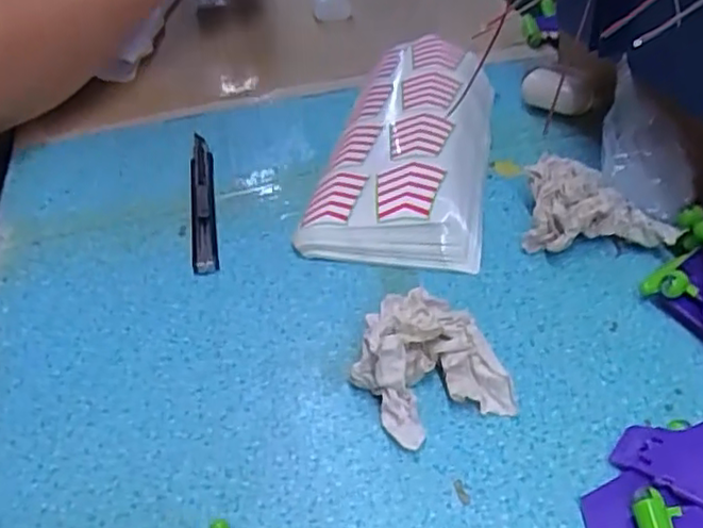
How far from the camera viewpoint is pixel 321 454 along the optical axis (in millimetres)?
323

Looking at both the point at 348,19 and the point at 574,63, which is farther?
the point at 348,19

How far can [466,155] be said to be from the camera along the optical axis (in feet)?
1.46

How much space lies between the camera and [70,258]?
43.1 centimetres

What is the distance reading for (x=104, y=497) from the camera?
0.31 m

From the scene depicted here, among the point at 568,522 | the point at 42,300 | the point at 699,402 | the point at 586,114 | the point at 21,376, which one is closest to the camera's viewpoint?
the point at 568,522

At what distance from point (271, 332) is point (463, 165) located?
0.519ft

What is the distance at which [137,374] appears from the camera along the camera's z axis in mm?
362

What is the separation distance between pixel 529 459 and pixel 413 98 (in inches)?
10.40

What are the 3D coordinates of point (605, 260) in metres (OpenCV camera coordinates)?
(0.146, -0.002, 0.404)

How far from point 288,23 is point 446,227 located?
347mm

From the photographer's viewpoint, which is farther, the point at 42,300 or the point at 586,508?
the point at 42,300

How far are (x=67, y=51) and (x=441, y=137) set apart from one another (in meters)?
0.52

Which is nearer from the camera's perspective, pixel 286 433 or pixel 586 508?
pixel 586 508

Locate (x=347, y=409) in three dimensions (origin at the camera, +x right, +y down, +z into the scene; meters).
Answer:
(-0.002, 0.070, 0.340)

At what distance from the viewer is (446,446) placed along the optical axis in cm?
32.1

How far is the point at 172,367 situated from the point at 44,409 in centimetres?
6.3

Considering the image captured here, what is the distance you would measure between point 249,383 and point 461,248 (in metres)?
0.14

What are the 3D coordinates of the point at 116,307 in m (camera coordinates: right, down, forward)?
(-0.132, 0.024, 0.401)

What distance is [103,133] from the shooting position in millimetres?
547

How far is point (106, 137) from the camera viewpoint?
54.0 cm

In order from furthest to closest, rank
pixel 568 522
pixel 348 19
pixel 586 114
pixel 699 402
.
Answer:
pixel 348 19
pixel 586 114
pixel 699 402
pixel 568 522

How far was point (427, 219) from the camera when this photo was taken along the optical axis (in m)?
0.40
